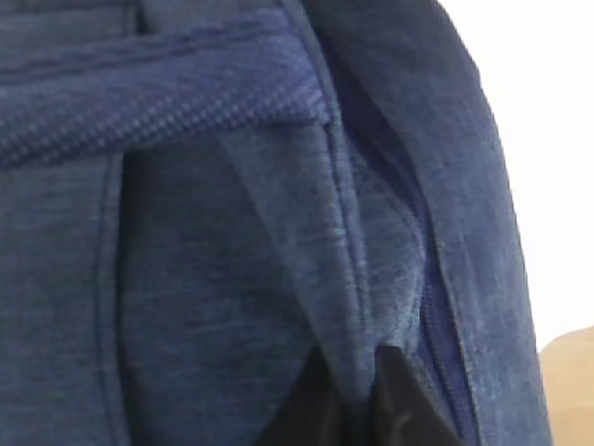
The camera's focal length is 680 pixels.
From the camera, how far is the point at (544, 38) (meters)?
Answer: 0.452 m
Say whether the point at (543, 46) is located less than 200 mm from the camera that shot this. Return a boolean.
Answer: false
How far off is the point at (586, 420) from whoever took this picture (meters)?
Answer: 1.613 m
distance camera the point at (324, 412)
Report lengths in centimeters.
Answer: 9.3 cm
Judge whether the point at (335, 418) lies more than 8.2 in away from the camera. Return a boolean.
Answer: false
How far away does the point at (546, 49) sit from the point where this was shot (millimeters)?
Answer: 453 mm
